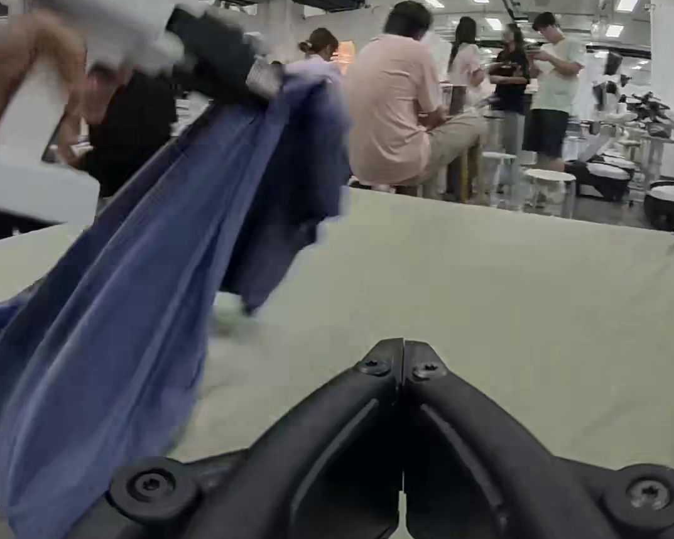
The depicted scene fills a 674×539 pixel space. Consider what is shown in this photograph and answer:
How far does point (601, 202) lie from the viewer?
109.77 inches

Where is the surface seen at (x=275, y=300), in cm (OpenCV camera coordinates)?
(-9.1, 4.7, 53.1)

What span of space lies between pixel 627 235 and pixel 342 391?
96.0 centimetres

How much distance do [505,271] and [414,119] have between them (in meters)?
0.980

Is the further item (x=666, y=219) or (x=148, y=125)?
(x=666, y=219)

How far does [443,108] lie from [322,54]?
0.865 meters

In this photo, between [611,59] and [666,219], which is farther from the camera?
[611,59]

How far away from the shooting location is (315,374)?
38.6 cm

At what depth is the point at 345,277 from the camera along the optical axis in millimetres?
602

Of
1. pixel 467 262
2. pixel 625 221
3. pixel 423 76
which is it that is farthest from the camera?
pixel 625 221

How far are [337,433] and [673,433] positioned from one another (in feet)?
1.220

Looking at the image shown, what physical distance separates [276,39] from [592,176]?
667.1cm

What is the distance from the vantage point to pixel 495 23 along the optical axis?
5.669 m

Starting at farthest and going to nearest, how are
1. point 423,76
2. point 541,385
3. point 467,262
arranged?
point 423,76 → point 467,262 → point 541,385

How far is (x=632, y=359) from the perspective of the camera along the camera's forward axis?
13.18 inches

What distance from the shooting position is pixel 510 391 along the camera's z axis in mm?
337

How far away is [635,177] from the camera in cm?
297.5

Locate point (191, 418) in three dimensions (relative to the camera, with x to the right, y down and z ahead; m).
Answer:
(-0.143, 0.147, 0.320)

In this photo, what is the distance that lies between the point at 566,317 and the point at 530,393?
0.592 ft

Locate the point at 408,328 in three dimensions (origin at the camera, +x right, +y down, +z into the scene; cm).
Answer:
(9.0, 7.8, 46.0)

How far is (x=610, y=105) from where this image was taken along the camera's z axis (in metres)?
2.460

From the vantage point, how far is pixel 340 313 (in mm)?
499

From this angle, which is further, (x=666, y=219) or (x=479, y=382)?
(x=666, y=219)
